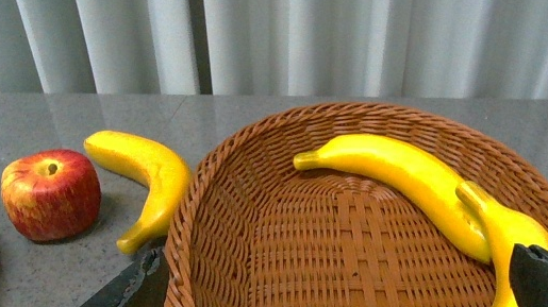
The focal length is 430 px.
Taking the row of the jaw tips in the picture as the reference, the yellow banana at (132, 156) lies above it.
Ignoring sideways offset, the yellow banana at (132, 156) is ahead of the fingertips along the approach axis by 26 centimetres.
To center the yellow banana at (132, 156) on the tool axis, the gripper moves 16 centimetres to the left and 12 centimetres down.
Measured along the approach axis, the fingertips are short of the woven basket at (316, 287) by 13 centimetres.
